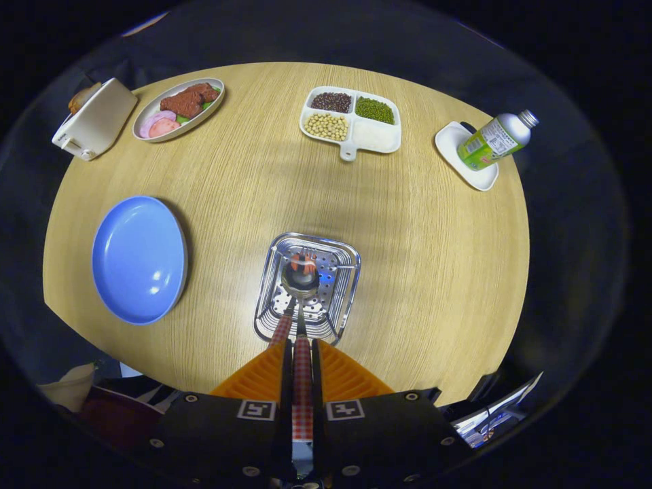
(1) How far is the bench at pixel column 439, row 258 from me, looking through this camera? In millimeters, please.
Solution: 275 millimetres
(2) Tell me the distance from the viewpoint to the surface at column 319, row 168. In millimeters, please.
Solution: 288 millimetres
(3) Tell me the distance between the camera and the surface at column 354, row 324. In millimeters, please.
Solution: 253 millimetres
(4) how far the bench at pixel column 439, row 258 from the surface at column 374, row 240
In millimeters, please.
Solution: 98 millimetres
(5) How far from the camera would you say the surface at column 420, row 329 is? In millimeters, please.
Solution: 256 millimetres
